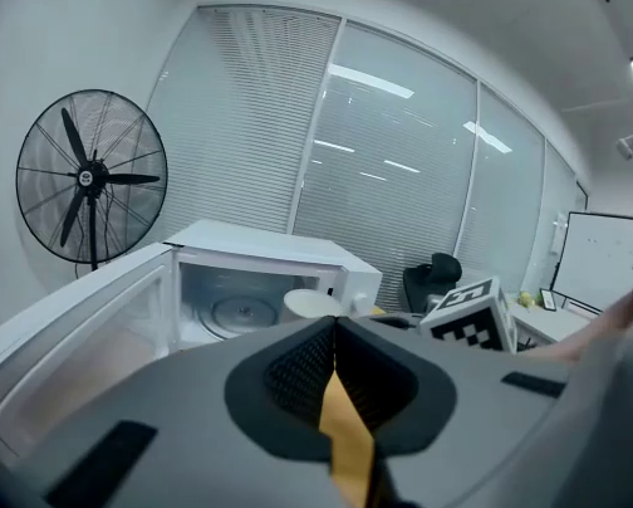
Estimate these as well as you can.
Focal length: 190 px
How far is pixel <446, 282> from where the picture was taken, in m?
0.991
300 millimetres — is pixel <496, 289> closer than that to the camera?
yep
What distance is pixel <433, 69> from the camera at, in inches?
31.0
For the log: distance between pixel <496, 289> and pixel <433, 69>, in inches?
62.1
